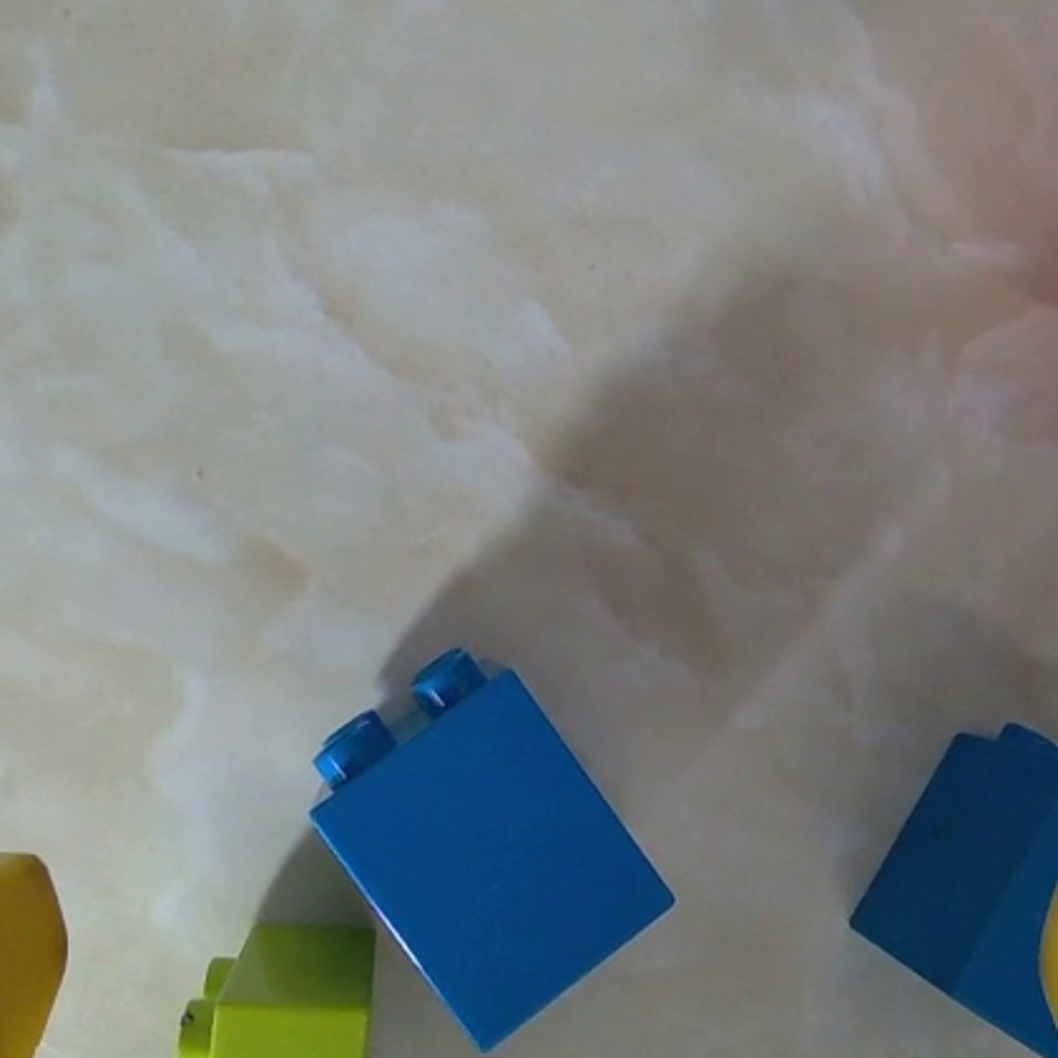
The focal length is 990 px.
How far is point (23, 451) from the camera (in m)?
0.151
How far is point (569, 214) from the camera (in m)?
0.166
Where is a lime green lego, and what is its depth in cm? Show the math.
Location: (272, 1039)
Edges: (181, 1031), (364, 1043)
Apparent span = sqrt((364 - 181)^2 + (1043 - 1031)^2) = 183 px
Real span ≈ 2.4 cm
Depth = focal length * real span / apparent span = 990 * 2.4 / 183 = 13.0 cm
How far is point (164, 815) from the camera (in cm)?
15.1
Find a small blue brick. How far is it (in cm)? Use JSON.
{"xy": [1016, 807], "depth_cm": 14.6}
